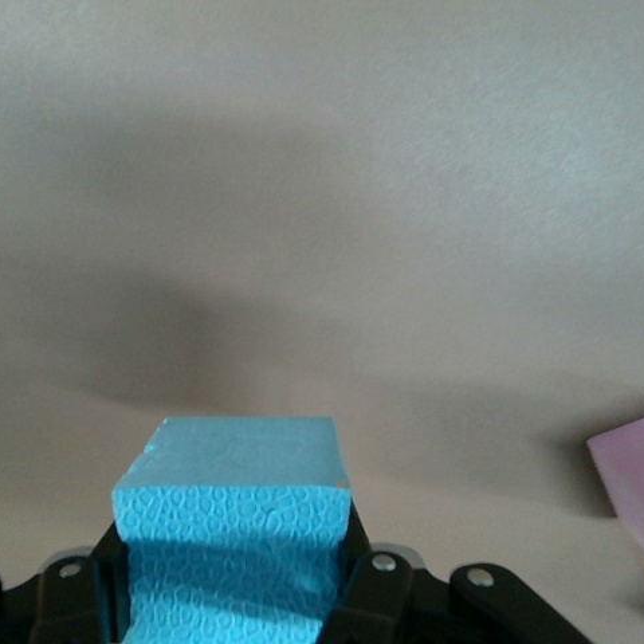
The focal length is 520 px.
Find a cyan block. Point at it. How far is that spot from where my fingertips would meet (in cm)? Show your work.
Where the fingertips would meet: at (241, 513), depth ≈ 16.4 cm
Cyan block: at (232, 506), depth ≈ 12.2 cm
Ahead = object depth - fingertip depth = 12.2 - 16.4 = -4.2 cm
Right of the fingertips ≈ 0.1 cm
Down from the fingertips ≈ -1.7 cm
Straight-line distance = sqrt(ahead^2 + right^2 + down^2) = sqrt((-4.2)^2 + 0.1^2 + (-1.7)^2) = 4.5 cm
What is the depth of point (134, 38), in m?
0.248
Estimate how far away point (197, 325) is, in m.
0.292
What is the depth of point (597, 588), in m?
0.320
